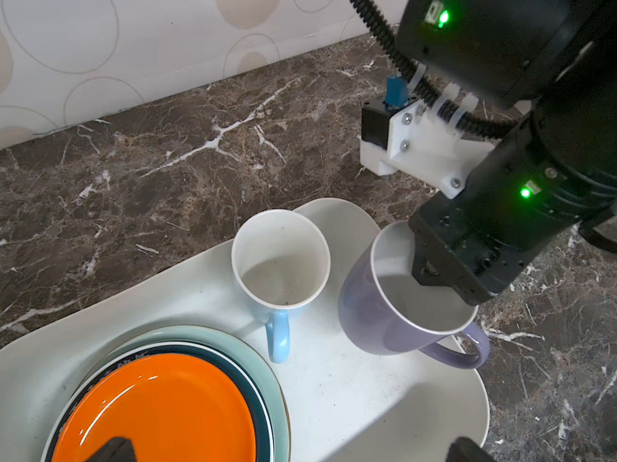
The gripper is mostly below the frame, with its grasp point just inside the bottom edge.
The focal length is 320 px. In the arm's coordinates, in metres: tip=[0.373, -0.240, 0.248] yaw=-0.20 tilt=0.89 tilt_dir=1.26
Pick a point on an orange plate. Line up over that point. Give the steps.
Orange plate: pixel (155, 448)
Going straight down, the gripper lands at: (255, 438)
Offset right in the image ≈ -0.081 m
Offset up in the image ≈ -0.006 m
Image right, in the arm's axes = (cos(yaw), sin(yaw)) = (cos(-0.20), sin(-0.20)) = (0.980, -0.199)
Image up, in the arm's axes = (-sin(yaw), cos(yaw)) = (0.199, 0.980)
Move = offset right · image right + offset up · image up = -0.081 · (0.980, -0.199) + (-0.006) · (0.199, 0.980) = (-0.081, 0.010) m
New position = tip + move = (0.373, -0.240) + (-0.081, 0.010) = (0.292, -0.230) m
Length of the move = √((-0.081)² + 0.010²) = 0.082 m
Lined up before moving (within 0.02 m)? 0.082 ≥ 0.02, so no
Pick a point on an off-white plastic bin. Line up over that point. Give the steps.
Off-white plastic bin: pixel (381, 433)
Going straight down, the gripper lands at: (255, 438)
Offset right in the image ≈ 0.130 m
Offset up in the image ≈ 0.001 m
Image right, in the arm's axes = (cos(yaw), sin(yaw)) = (cos(-0.20), sin(-0.20)) = (0.980, -0.199)
Image up, in the arm's axes = (-sin(yaw), cos(yaw)) = (0.199, 0.980)
Move = offset right · image right + offset up · image up = 0.130 · (0.980, -0.199) + 0.001 · (0.199, 0.980) = (0.128, -0.025) m
New position = tip + move = (0.373, -0.240) + (0.128, -0.025) = (0.501, -0.265) m
Length of the move = √(0.128² + (-0.025)²) = 0.130 m
Lined up before moving (within 0.02 m)? 0.130 ≥ 0.02, so no
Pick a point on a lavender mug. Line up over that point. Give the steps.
Lavender mug: pixel (381, 315)
Going straight down, the gripper lands at: (255, 438)
Offset right in the image ≈ 0.088 m
Offset up in the image ≈ 0.080 m
Image right, in the arm's axes = (cos(yaw), sin(yaw)) = (cos(-0.20), sin(-0.20)) = (0.980, -0.199)
Image up, in the arm's axes = (-sin(yaw), cos(yaw)) = (0.199, 0.980)
Move = offset right · image right + offset up · image up = 0.088 · (0.980, -0.199) + 0.080 · (0.199, 0.980) = (0.102, 0.061) m
New position = tip + move = (0.373, -0.240) + (0.102, 0.061) = (0.475, -0.179) m
Length of the move = √(0.102² + 0.061²) = 0.119 m
Lined up before moving (within 0.02 m)? 0.119 ≥ 0.02, so no
